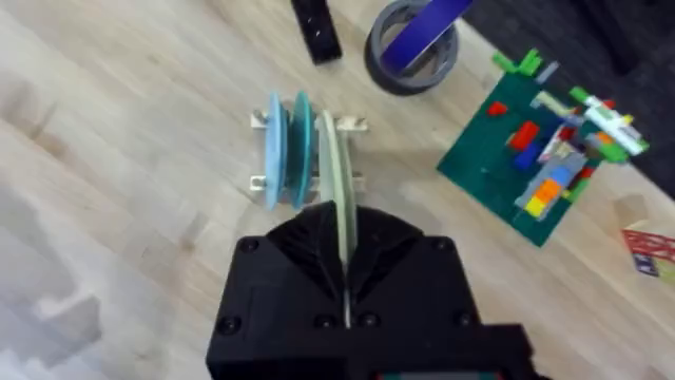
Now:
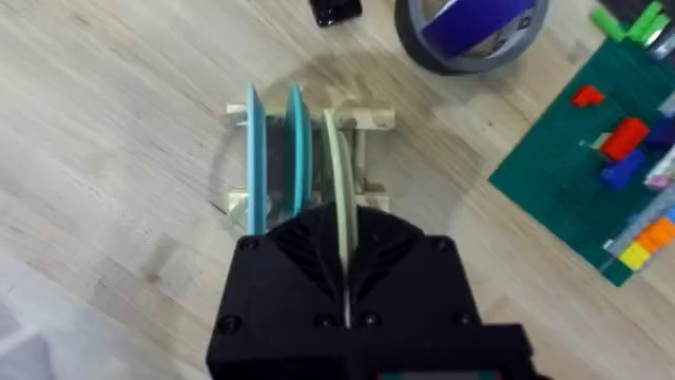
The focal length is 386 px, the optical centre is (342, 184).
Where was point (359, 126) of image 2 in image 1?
[343, 127]
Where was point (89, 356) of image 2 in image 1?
[131, 315]
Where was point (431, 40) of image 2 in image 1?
[387, 64]
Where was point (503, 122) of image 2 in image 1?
[443, 127]
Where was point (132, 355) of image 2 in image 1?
[166, 313]
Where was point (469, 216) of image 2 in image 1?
[425, 195]
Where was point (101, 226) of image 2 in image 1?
[152, 205]
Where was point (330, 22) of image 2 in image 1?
[322, 61]
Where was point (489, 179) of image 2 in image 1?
[437, 168]
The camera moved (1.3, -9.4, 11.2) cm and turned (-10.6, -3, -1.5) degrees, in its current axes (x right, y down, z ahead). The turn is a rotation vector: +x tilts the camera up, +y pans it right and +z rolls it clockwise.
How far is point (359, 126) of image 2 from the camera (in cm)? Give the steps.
Same point in image 1: (343, 127)
Lens distortion: small
With the camera's turn undone = (343, 127) rotated by (10.6, 3, 1.5) degrees = (366, 51)
Shift in y = 51 - 126 = -75 px
Pixels from centre = 51 - 184 = -133 px
Depth = (focal length × move down - pixels from centre × move ahead) / shift = (386 × (-9.4) - (-133) × 11.2) / (-75) = (-3628.4 - (-1489.6)) / (-75) = -2138.8 / (-75) = 28.5 cm
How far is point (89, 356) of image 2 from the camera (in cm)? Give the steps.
Same point in image 1: (131, 315)
Lens distortion: small
With the camera's turn undone = (131, 315) rotated by (10.6, 3, 1.5) degrees = (162, 232)
Shift in y = 232 - 356 = -124 px
Pixels from centre = 232 - 184 = 48 px
Depth = (focal length × move down - pixels from centre × move ahead) / shift = (386 × (-9.4) - 48 × 11.2) / (-124) = (-3628.4 - 537.6) / (-124) = -4166 / (-124) = 33.6 cm
